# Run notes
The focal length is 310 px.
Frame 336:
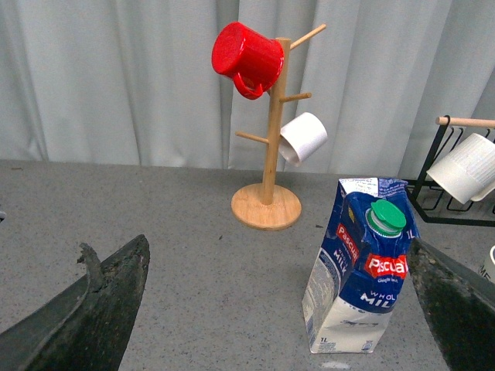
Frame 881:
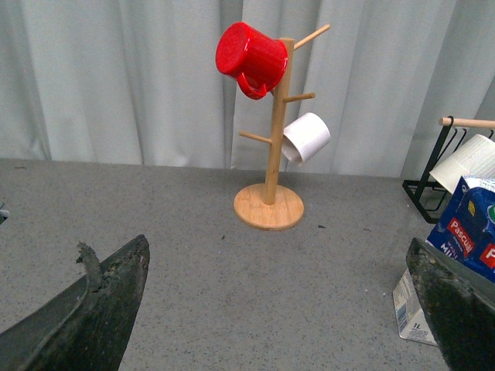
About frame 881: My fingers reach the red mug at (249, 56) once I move 0.5cm to the left, 2.3cm up and 32.4cm forward.
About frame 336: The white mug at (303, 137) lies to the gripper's right.
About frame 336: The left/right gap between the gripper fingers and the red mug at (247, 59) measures 0.7cm to the left.
